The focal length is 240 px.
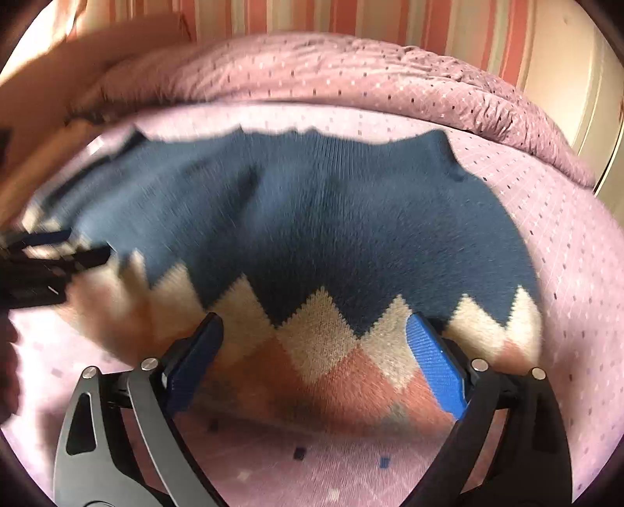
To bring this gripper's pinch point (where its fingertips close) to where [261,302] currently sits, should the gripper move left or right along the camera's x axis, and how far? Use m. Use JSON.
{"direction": "left", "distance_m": 0.030}

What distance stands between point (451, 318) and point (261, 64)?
1.928 feet

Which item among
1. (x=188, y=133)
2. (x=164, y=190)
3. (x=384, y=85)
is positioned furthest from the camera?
(x=384, y=85)

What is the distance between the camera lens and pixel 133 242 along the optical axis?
154 mm

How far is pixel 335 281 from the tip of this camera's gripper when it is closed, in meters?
0.024

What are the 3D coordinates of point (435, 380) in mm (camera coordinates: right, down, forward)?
(50, 53, 78)

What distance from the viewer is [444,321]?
0.389 ft

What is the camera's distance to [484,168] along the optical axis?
1.038ft

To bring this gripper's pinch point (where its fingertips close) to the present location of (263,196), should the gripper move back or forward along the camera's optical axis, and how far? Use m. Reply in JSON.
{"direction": "forward", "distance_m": 0.050}

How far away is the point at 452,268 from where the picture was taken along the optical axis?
14.1cm

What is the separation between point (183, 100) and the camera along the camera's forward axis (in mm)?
506

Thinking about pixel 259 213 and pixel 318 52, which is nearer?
pixel 259 213

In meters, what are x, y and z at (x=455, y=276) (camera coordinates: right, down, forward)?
(0.093, 0.018, 0.136)

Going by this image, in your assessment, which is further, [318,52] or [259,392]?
[318,52]

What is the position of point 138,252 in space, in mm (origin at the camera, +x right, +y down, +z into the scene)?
(-132, 2, 148)

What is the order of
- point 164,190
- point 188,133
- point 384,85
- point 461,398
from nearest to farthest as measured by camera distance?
1. point 461,398
2. point 164,190
3. point 188,133
4. point 384,85

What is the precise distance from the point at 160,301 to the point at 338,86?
49.8cm

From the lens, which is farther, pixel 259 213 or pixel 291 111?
pixel 291 111

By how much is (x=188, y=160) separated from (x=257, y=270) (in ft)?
0.490

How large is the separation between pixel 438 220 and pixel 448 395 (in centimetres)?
13.7

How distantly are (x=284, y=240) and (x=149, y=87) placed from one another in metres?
0.713

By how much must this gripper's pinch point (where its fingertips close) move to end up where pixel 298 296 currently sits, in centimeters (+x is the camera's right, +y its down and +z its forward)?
(-0.9, -1.0, 0.5)

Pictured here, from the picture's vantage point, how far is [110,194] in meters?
0.203

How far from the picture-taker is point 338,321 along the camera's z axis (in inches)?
4.93

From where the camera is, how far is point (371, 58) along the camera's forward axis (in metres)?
0.424

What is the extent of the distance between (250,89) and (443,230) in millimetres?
517

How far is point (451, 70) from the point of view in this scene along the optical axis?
1.514 feet
